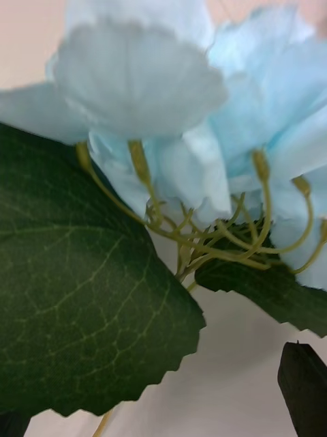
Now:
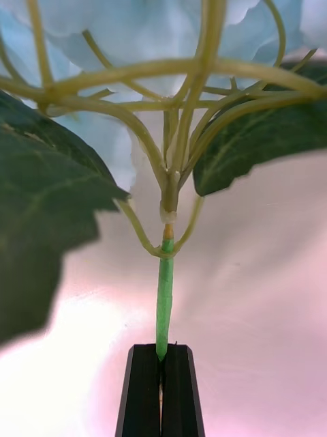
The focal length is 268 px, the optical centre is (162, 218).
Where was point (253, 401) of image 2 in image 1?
[217, 418]
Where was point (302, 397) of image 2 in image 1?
[255, 414]
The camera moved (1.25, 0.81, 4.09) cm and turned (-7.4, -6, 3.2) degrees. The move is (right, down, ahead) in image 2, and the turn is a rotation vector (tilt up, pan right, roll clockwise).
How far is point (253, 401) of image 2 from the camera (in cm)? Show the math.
In image 1: (217, 418)
Lens distortion: small
With the camera's turn undone = (217, 418) rotated by (7.4, 6, -3.2) degrees = (251, 369)
Disparity in y = 369 - 401 = -32 px
Pixels from centre = 369 - 218 = 151 px
Depth = (focal length * move down - pixels from centre * move ahead) / disparity = (268 * 0.81 - 151 * 4.09) / (-32) = (217.08 - 617.59) / (-32) = -400.51 / (-32) = 12.5 cm
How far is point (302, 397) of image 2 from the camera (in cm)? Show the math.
In image 1: (255, 414)
Lens distortion: small
With the camera's turn undone = (255, 414) rotated by (7.4, 6, -3.2) degrees = (288, 366)
Disparity in y = 366 - 397 = -31 px
Pixels from centre = 366 - 218 = 148 px
Depth = (focal length * move down - pixels from centre * move ahead) / disparity = (268 * 0.81 - 148 * 4.09) / (-31) = (217.08 - 605.32) / (-31) = -388.24 / (-31) = 12.5 cm
